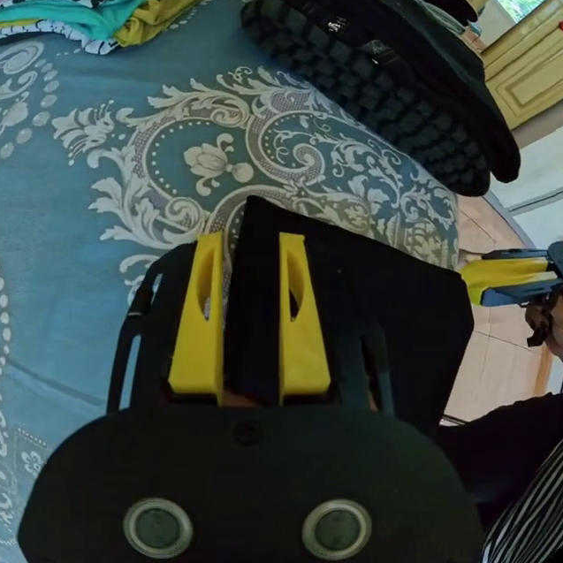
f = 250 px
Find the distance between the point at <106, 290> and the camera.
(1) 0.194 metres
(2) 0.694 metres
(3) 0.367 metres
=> 1
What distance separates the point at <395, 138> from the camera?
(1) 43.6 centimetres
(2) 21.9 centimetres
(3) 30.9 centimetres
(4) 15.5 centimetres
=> 3
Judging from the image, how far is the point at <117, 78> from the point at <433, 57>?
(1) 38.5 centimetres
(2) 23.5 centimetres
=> 1
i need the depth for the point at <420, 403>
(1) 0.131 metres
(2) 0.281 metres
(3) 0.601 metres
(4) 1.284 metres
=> 2
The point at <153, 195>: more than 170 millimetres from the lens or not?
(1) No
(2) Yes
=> 2
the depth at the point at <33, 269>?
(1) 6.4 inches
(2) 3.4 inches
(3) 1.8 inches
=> 1
